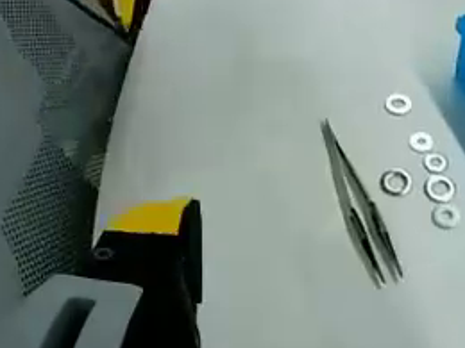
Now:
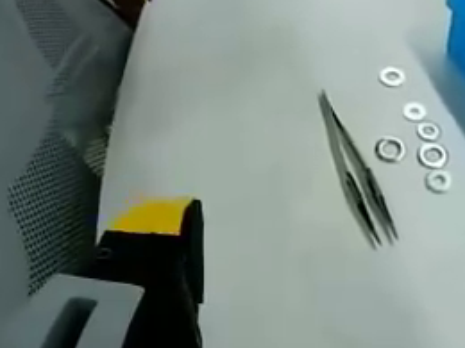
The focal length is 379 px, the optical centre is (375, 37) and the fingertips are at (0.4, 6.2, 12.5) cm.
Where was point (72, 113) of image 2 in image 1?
[68, 128]
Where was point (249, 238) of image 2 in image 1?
[249, 269]
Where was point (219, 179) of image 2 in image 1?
[218, 206]
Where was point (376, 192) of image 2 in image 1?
[381, 227]
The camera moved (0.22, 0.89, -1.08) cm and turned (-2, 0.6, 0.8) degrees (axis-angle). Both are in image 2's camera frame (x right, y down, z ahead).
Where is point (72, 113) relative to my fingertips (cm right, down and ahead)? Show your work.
Match in image 1: (68, 128)
Lens distortion: too large to triangulate
Depth ≈ 22.2 cm
Right of the camera ≈ -23.7 cm
Down from the camera ≈ 6.0 cm
Offset = (right, down, depth) - fingertips = (-23.7, 6.0, 22.2) - (0.4, 6.2, 12.5) = (-24.1, -0.2, 9.7) cm
Between the fingers? no
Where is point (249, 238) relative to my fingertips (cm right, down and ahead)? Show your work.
Match in image 1: (249, 269)
Lens distortion: too large to triangulate
Depth ≈ 17.7 cm
Right of the camera ≈ -6.8 cm
Down from the camera ≈ 11.0 cm
Offset = (right, down, depth) - fingertips = (-6.8, 11.0, 17.7) - (0.4, 6.2, 12.5) = (-7.2, 4.8, 5.2) cm
Between the fingers? no
